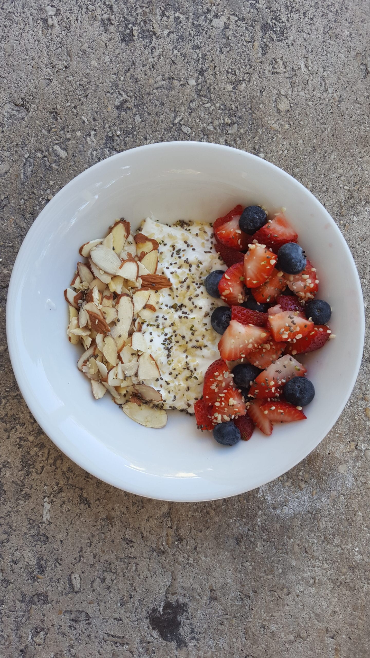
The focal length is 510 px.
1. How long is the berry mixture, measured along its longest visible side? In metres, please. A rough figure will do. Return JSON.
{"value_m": 0.11}
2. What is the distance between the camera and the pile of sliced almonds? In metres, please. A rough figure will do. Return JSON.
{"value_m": 0.27}
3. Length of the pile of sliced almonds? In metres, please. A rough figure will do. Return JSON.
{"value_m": 0.10}
